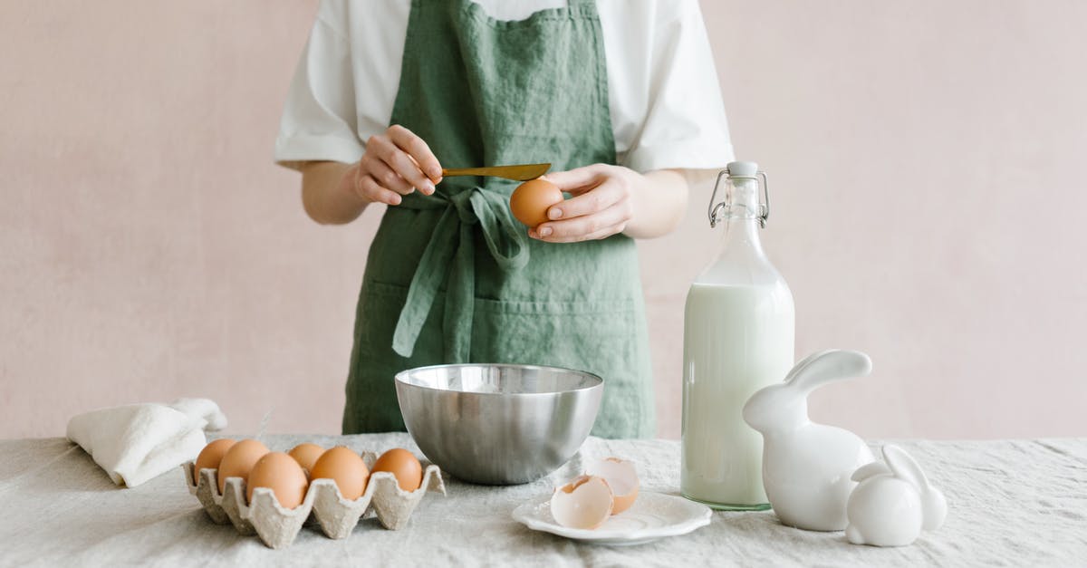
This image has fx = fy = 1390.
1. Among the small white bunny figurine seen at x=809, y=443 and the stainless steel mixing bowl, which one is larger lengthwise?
the stainless steel mixing bowl
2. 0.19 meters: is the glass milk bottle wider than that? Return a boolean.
false
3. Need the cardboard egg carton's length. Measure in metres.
0.188 meters
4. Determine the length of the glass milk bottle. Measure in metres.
0.297 meters
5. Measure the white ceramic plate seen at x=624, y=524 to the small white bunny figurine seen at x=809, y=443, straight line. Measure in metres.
0.163 meters
